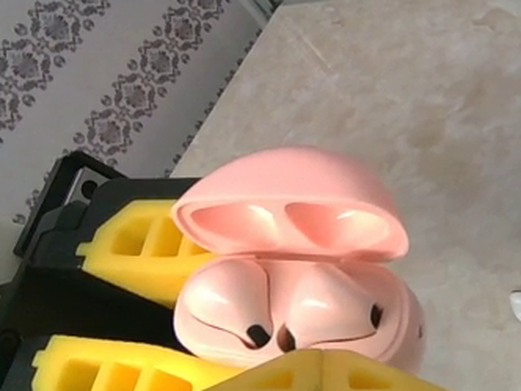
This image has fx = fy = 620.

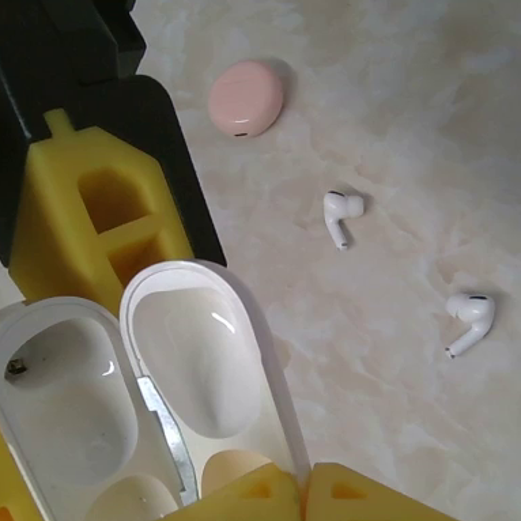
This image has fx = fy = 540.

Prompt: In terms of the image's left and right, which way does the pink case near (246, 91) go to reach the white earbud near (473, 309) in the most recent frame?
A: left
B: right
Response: B

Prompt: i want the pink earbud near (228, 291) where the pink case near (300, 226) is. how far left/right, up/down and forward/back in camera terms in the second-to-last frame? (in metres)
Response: 0.013 metres right, 0.011 metres up and 0.002 metres forward

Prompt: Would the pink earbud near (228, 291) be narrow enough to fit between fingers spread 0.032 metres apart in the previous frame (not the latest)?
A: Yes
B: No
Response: A

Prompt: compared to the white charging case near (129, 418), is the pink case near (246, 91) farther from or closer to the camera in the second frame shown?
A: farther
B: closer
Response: A

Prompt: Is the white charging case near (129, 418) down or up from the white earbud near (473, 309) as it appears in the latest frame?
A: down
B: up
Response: A

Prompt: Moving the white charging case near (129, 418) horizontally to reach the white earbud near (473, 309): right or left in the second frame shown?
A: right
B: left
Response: A

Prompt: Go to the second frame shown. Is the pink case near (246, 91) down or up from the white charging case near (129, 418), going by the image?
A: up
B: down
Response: A

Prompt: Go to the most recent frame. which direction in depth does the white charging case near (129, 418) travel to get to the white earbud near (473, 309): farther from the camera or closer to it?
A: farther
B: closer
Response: A

